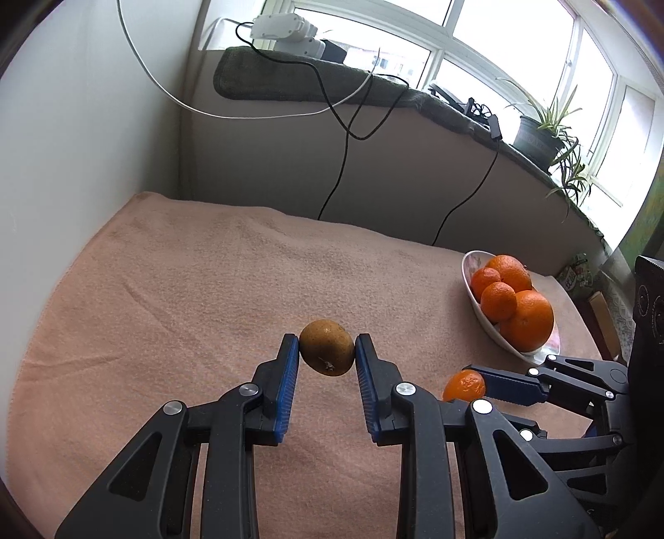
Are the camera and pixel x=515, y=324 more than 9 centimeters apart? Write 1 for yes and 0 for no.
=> 1
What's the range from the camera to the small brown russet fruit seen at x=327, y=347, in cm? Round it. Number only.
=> 11
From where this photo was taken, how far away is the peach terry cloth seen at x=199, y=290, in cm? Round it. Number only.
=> 18
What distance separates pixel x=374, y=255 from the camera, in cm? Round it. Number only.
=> 27
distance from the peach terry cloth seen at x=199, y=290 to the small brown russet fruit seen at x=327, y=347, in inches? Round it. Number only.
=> 5
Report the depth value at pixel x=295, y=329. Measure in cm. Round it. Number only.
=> 18
